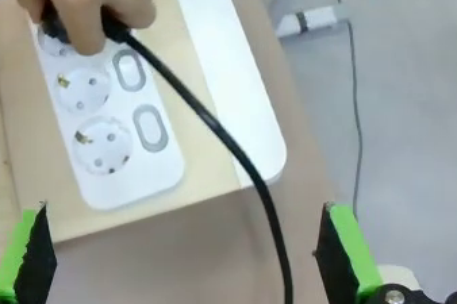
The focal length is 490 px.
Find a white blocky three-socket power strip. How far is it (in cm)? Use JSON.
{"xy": [112, 119], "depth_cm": 31.2}
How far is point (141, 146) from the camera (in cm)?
30.6
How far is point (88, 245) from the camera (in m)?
0.37
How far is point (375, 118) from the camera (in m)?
1.33
